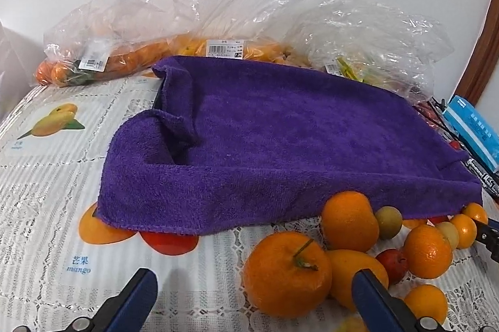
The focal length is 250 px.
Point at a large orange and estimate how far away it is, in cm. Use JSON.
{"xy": [286, 273], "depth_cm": 10.4}
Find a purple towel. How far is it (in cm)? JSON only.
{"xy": [280, 151], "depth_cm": 20.8}
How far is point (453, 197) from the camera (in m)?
0.19
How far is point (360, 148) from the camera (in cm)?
24.1
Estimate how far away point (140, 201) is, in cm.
13.3
